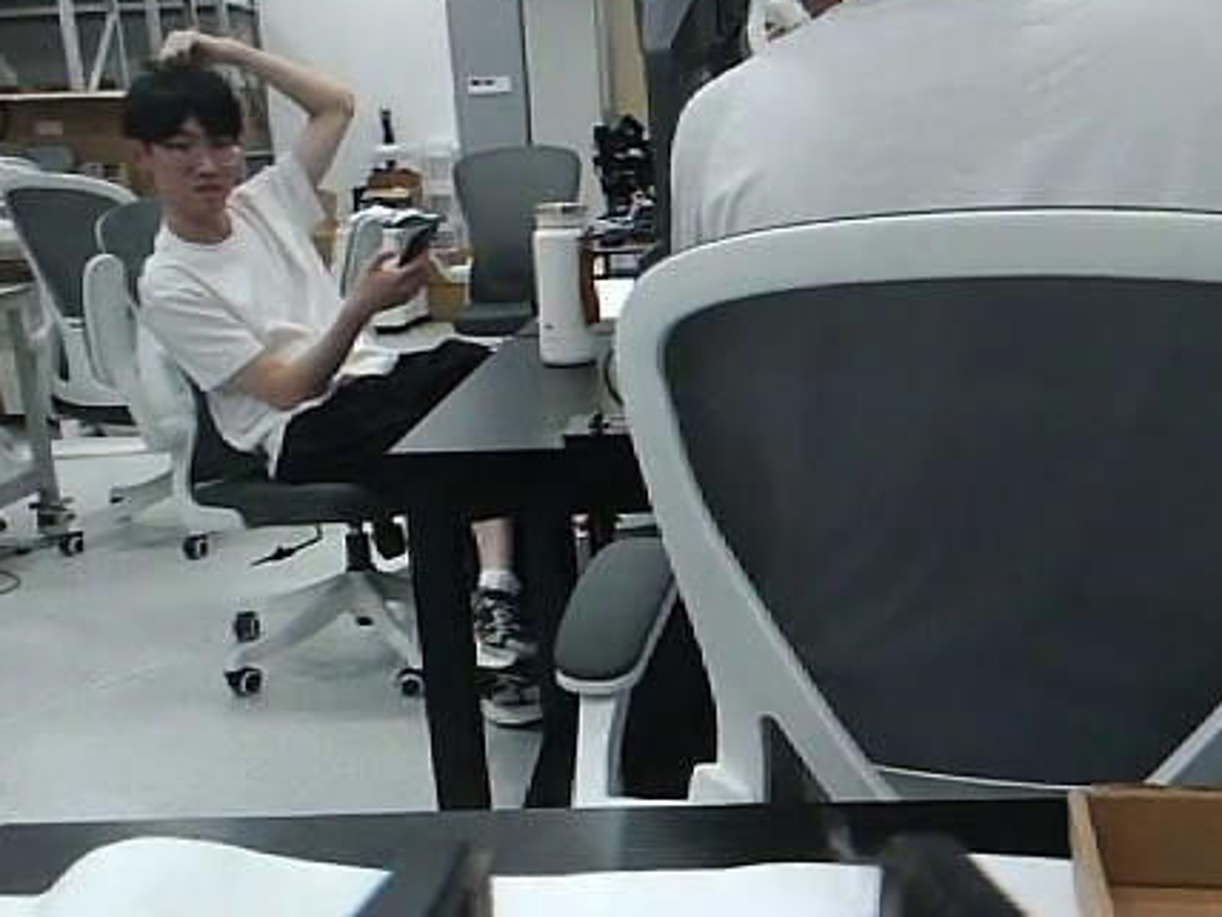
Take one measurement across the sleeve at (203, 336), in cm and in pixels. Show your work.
True size ≈ 21.3 cm
Edge pixels: (145, 278), (238, 371)
Size in the image = √((238 - 145)² + (371 - 278)²) = 132 px
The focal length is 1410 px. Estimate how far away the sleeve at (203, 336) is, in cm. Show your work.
Depth = focal length · true size / size in the image = 1410 · 21.3 / 132 = 227.5 cm
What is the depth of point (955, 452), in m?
0.699
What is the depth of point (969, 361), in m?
0.673
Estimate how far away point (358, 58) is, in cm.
499.8
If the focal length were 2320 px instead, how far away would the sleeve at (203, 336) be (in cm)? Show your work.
Depth = focal length · true size / size in the image = 2320 · 21.3 / 132 = 374.4 cm
